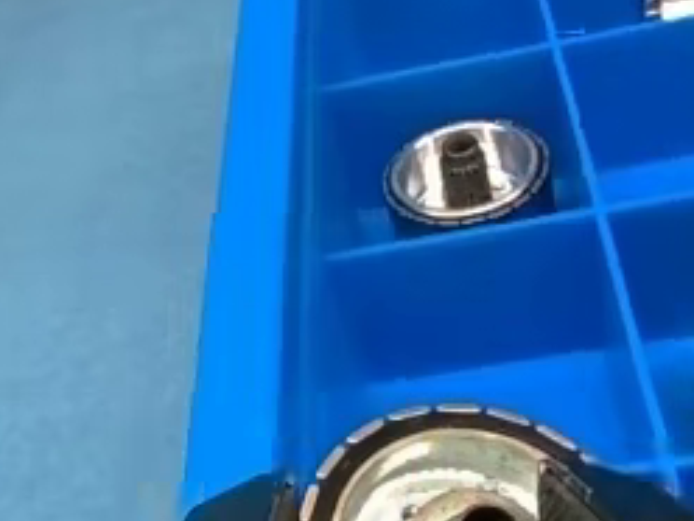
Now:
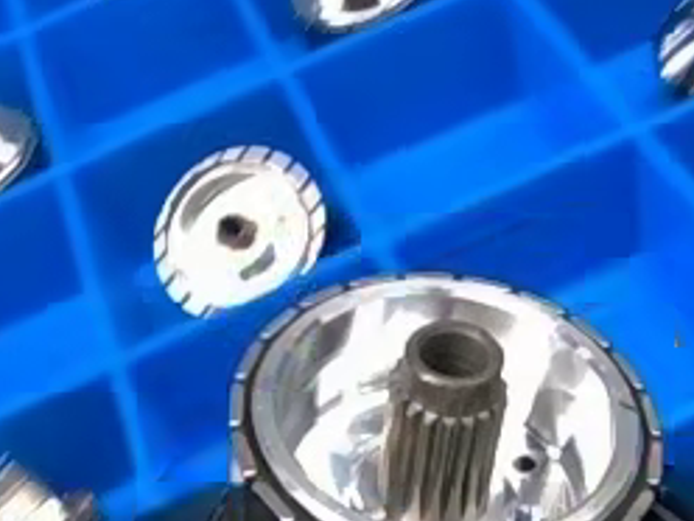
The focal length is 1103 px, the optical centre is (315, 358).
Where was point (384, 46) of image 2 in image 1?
out of view
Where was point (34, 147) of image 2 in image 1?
[545, 176]
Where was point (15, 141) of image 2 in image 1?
[521, 164]
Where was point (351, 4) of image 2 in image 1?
out of view
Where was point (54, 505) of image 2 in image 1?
out of view
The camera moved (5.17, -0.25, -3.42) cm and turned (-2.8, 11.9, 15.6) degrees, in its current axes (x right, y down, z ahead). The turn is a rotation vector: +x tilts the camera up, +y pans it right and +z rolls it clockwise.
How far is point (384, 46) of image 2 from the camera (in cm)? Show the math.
In image 1: out of view, so can't triangulate
Depth by eye ≈ 23.3 cm
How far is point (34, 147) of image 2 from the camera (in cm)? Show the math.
In image 1: (545, 176)
Lens distortion: small
With the camera's turn undone = (545, 176) rotated by (2.8, -11.9, -15.6) degrees = (253, 100)
Parallax in x = 253 - 34 = 219 px
Pixels from centre = 253 - 315 = -62 px
Depth = (focal length · move right - pixels from centre · move ahead) / parallax = (1103 · 5.17 - (-62) · (-3.42)) / 219 = (5702.51 - 212.04) / 219 = 5490.47 / 219 = 25.1 cm
